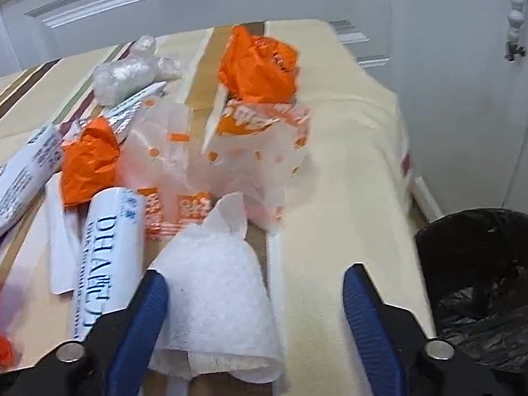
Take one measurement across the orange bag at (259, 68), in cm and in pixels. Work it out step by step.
Real size ~ 5.1 cm
Opposite edges: (223, 56), (295, 81)
Size in the image = sqrt((295 - 223)**2 + (81 - 56)**2) = 76 px
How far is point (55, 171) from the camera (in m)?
0.231
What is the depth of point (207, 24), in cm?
67.8
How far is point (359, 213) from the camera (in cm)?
17.1
